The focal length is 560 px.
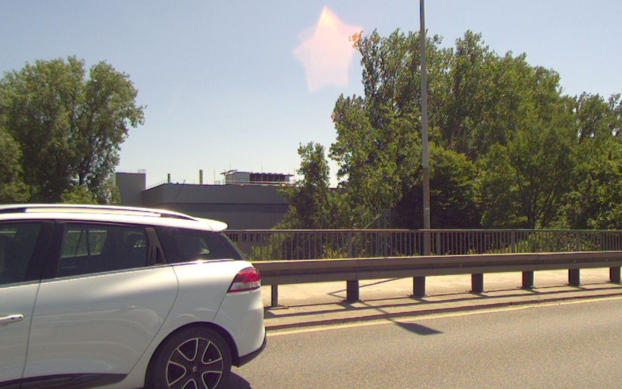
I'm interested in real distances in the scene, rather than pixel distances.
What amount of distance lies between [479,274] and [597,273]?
9.56 feet

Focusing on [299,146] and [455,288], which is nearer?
[455,288]

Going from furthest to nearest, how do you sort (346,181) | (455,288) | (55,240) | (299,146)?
(299,146) > (346,181) > (455,288) > (55,240)

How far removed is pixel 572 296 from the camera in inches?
378

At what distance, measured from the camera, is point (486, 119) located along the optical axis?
6265cm

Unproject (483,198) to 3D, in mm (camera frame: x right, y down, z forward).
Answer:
(16132, 366, 52172)

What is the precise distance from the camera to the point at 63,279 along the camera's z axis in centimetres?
374

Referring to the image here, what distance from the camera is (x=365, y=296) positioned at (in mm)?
8568

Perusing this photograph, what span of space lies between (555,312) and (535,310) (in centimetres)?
28

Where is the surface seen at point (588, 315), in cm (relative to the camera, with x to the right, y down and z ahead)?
(389, 163, 782)

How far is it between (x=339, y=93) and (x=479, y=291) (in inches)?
2660

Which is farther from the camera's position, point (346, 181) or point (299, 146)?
point (299, 146)

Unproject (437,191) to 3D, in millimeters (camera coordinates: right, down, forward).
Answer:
(10673, -258, 47258)

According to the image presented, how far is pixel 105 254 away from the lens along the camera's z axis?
12.6 ft

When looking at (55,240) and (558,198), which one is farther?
(558,198)

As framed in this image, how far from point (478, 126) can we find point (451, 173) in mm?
20689

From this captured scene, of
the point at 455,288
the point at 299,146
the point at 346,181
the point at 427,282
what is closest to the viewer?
the point at 455,288

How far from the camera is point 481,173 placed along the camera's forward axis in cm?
4445

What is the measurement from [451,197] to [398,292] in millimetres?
38617

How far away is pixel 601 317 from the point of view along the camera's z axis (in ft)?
25.5

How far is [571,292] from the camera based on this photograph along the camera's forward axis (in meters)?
9.86

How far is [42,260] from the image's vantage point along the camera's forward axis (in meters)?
3.97

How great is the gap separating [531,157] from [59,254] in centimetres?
4306
